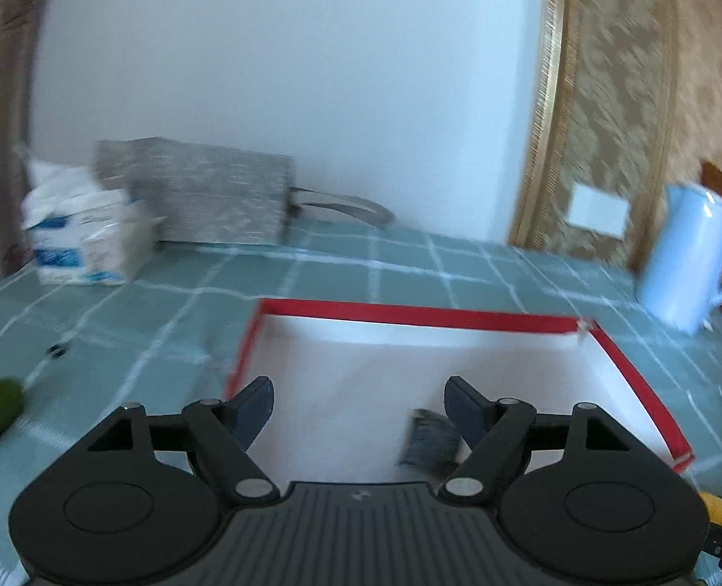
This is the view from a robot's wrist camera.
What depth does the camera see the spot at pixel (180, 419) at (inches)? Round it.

3 inches.

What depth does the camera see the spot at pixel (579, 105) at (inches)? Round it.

22 inches.

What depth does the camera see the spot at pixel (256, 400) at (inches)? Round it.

5 inches.

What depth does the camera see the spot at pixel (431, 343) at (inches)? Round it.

12 inches.

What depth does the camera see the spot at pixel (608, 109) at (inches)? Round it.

22 inches.

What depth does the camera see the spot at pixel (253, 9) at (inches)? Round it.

21 inches.

